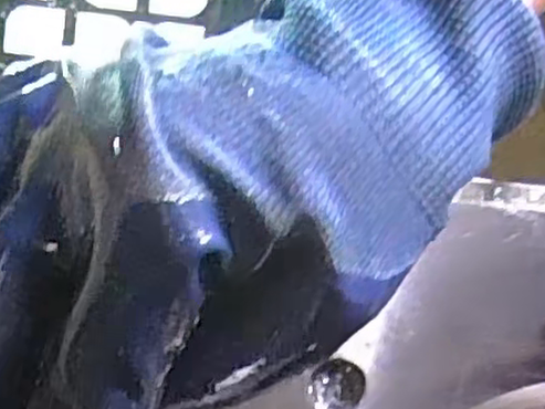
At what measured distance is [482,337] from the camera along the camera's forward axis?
229mm

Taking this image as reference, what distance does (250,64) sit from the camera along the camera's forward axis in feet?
0.531

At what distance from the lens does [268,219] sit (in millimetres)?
147

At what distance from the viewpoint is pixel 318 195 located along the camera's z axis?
0.150m

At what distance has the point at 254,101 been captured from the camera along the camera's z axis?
15.3 cm

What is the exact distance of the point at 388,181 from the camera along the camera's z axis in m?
0.161

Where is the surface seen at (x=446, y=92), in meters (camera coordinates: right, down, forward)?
(0.036, -0.023, 0.174)

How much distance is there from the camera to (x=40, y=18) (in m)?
1.058

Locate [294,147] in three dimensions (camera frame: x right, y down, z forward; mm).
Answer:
(4, -11, 151)

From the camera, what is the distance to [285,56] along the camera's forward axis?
0.546ft

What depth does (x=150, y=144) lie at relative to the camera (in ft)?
0.460
